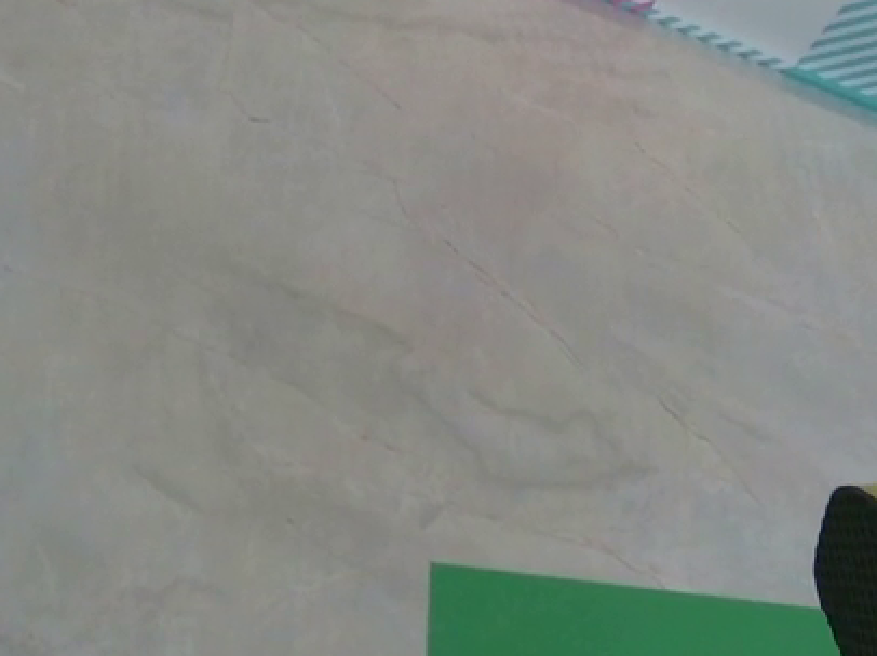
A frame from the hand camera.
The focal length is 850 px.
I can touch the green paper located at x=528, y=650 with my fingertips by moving 4.2 cm to the right, 16.7 cm down and 10.9 cm forward.
